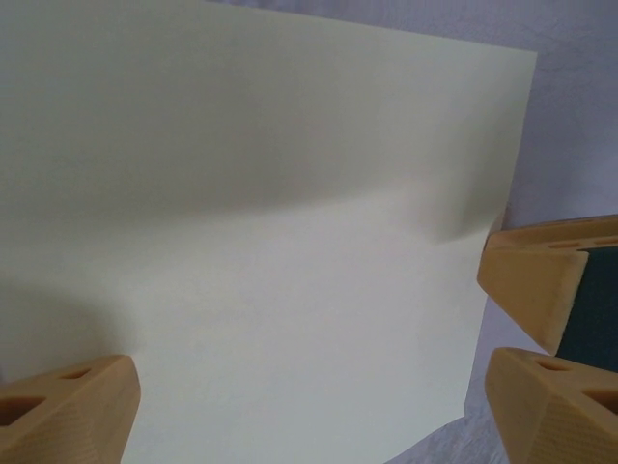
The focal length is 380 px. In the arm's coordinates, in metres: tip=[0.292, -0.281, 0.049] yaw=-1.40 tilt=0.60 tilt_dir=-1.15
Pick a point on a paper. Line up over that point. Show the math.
Paper: at (252, 198)
Where the gripper would land: (250, 309)
Error right in the image: about 0.002 m
Error up in the image: about 0.036 m
Image right, in the arm's axes = (cos(yaw), sin(yaw)) = (cos(-1.40), sin(-1.40)) = (0.170, -0.985)
Image up, in the arm's axes = (-sin(yaw), cos(yaw)) = (0.985, 0.170)
Move = error right * image right + error up * image up = 0.002 * (0.170, -0.985) + 0.036 * (0.985, 0.170) = (0.036, 0.004) m
Goal = tip + move = (0.292, -0.281) + (0.036, 0.004) = (0.328, -0.277) m
Length of the move = sqrt(0.036^2 + 0.004^2) = 0.036 m
Already lined up (within 0.02 m)? 0.036 >= 0.02, so no
